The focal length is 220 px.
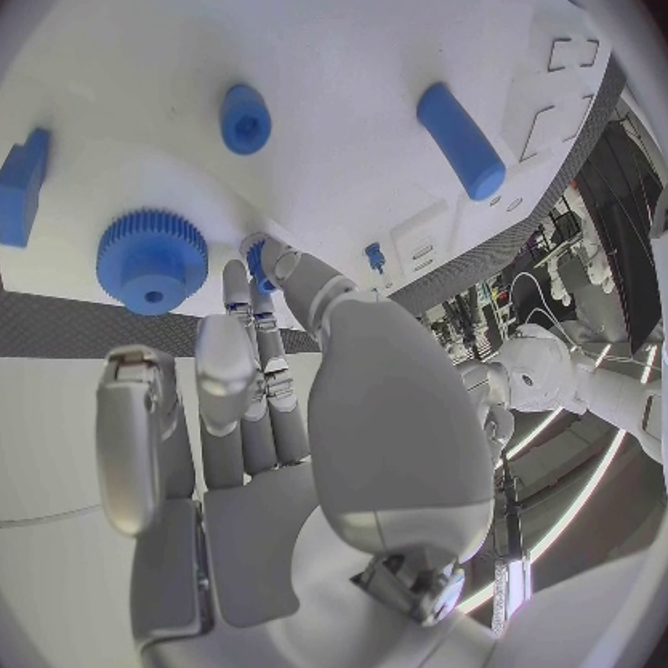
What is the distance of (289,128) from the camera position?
6.9cm

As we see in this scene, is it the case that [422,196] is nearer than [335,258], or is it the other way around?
[422,196]

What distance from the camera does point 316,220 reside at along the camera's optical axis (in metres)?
0.128

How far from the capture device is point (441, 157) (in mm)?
108

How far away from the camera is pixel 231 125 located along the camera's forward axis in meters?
0.041

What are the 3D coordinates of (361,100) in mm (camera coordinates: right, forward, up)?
(12, 65, 72)

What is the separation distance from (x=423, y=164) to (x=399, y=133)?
0.116ft

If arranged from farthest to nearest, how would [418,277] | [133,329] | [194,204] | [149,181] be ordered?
[418,277] > [133,329] > [194,204] > [149,181]

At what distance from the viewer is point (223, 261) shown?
124mm

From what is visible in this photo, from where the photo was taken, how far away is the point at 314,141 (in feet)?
0.259

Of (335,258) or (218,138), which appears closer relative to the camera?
(218,138)

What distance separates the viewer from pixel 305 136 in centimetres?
7.5

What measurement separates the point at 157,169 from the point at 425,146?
0.422ft

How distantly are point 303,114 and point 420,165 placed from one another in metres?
0.080

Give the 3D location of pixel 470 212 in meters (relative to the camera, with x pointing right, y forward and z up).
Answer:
(0.134, 0.177, 0.094)

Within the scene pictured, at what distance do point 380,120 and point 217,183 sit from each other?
7.5 centimetres

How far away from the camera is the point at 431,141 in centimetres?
9.3

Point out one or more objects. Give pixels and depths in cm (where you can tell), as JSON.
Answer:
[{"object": "toothed blue gear", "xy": [152, 258], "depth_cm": 7.6}, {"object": "small blue peg", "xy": [257, 266]}]
